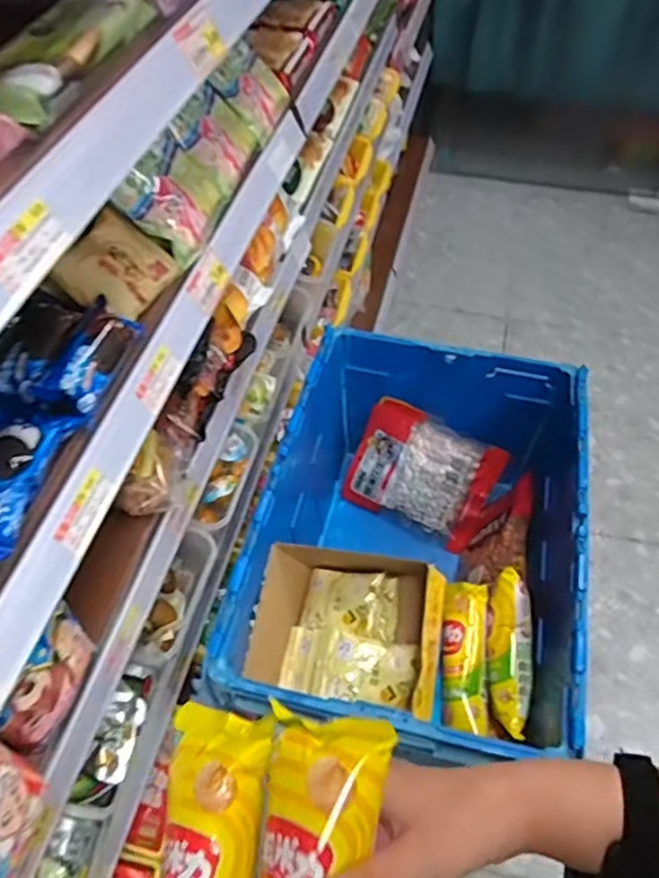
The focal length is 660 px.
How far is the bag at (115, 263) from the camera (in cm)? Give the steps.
Edges: (79, 239), (154, 302)
True size ≈ 8.9 cm
Size in pixels = √((154 - 79)² + (302 - 239)²) = 98 px
Depth = focal length × true size / size in pixels = 660 × 8.9 / 98 = 59.9 cm
